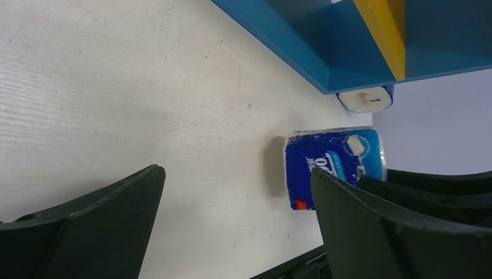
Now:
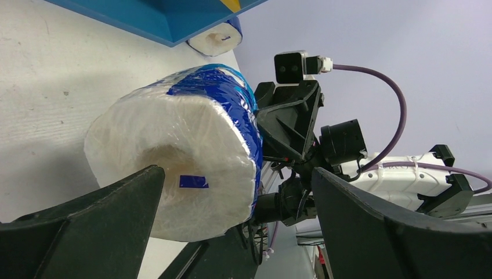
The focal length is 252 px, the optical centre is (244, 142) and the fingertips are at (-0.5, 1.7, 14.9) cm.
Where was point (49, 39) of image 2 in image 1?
[254, 67]
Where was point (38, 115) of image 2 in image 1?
[231, 115]
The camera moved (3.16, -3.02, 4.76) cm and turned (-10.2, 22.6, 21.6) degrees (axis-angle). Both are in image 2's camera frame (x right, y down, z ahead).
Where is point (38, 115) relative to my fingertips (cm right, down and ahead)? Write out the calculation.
In image 1: (231, 115)
Lens distortion: small
With the camera's turn undone = (231, 115) rotated by (10.2, -22.6, -21.6) degrees = (103, 91)
Disparity in x = 103 - 38 = 65 px
Pixels from centre = 103 - 244 = -141 px
Depth = (focal length * move right - pixels from centre * move ahead) / disparity = (252 * 3.16 - (-141) * 4.76) / 65 = (796.32 - (-671.16)) / 65 = 1467.48 / 65 = 22.6 cm
Right of the camera ~ -18.8 cm
Down from the camera ~ -2.4 cm
Offset = (right, down, depth) - fingertips = (-18.8, -2.4, 22.6) - (-0.5, 1.7, 14.9) = (-18.3, -4.1, 7.7) cm
Between the fingers? no
